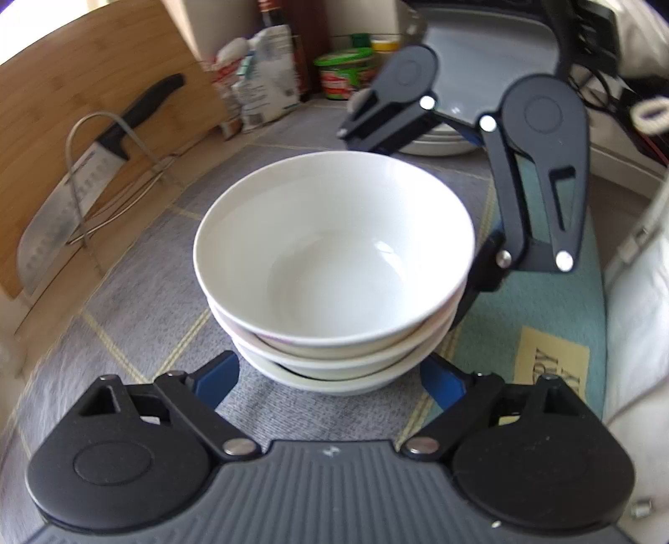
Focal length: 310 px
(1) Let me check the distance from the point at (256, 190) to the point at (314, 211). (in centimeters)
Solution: Somewhere around 3.1 cm.
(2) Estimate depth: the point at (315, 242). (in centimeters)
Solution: Roughly 16.1 cm.
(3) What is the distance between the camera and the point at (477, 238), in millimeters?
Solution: About 216 mm.
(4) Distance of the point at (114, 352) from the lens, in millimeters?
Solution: Roughly 201 mm.
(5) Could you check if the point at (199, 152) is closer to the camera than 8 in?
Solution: No
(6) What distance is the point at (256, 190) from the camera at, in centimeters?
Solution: About 14.5 cm from the camera.
